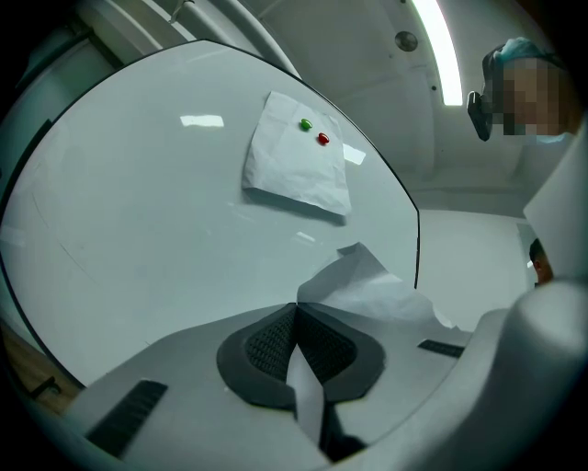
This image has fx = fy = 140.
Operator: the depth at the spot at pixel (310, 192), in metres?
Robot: 0.227 metres
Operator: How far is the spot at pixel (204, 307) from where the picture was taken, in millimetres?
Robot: 137 millimetres
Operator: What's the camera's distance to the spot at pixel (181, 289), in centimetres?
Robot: 12.9 centimetres
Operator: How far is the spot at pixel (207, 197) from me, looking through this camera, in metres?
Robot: 0.160 metres
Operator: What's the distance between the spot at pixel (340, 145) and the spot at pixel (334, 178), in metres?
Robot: 0.121 metres
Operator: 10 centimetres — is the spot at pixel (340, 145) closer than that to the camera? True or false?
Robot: false
